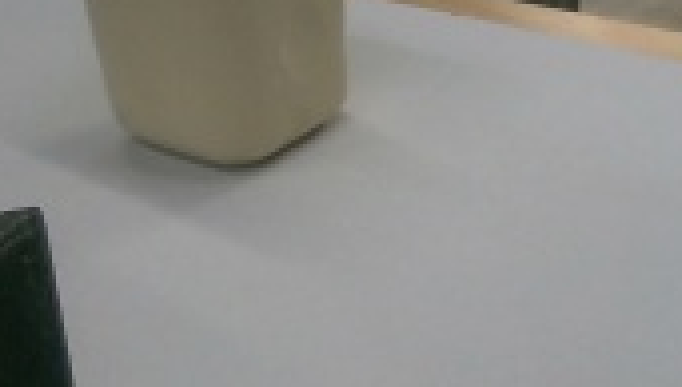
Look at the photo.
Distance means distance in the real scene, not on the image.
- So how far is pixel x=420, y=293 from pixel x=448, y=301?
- 0.4 inches.
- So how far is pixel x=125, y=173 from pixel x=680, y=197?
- 8.5 inches.
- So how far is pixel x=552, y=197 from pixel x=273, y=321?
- 4.7 inches.
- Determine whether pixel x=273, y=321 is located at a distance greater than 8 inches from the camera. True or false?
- True.
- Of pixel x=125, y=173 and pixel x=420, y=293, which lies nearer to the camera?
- Pixel x=420, y=293.
